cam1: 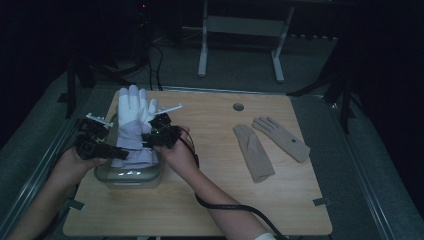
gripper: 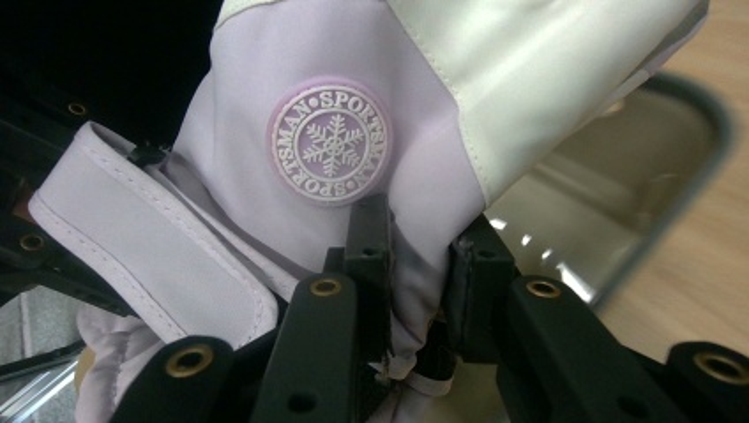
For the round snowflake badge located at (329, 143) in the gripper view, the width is 3 cm.
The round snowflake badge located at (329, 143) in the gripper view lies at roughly 9 cm from the camera.
